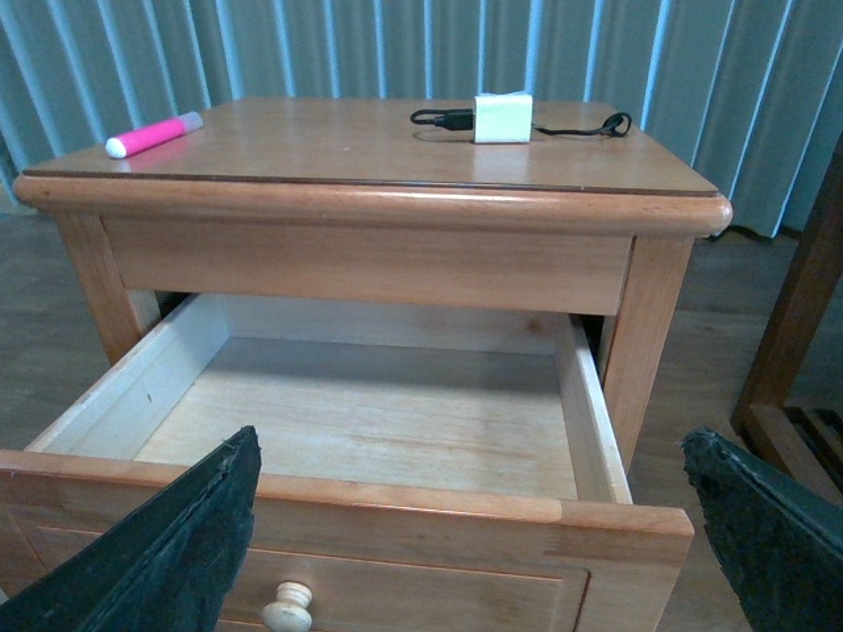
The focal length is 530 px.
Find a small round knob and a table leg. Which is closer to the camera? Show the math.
Small round knob: pixel (287, 593), depth ≈ 26.9 cm
Table leg: pixel (660, 257), depth ≈ 35.1 cm
Compare the depths: 26.9 < 35.1
Answer: small round knob
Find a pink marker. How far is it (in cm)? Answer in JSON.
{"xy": [124, 145], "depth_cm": 40.5}
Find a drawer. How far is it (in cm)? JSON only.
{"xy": [495, 466], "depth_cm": 39.7}
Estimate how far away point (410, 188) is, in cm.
34.0
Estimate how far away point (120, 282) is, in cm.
41.2
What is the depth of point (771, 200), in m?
1.579
